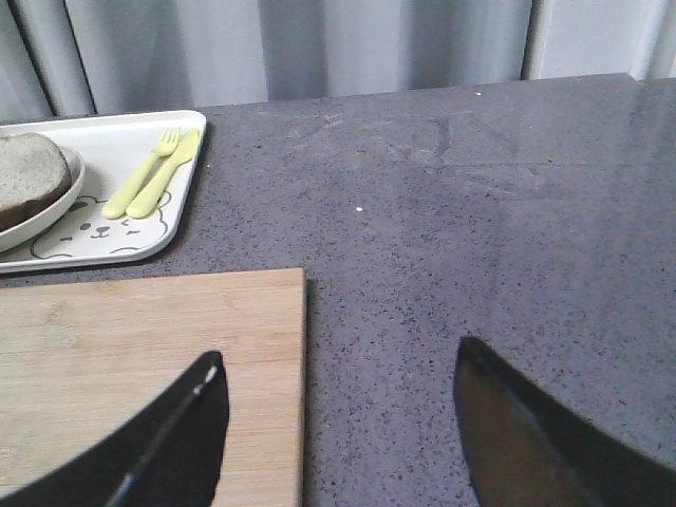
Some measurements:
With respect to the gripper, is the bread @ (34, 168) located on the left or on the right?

Left

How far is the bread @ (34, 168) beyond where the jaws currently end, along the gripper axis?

35.3 centimetres

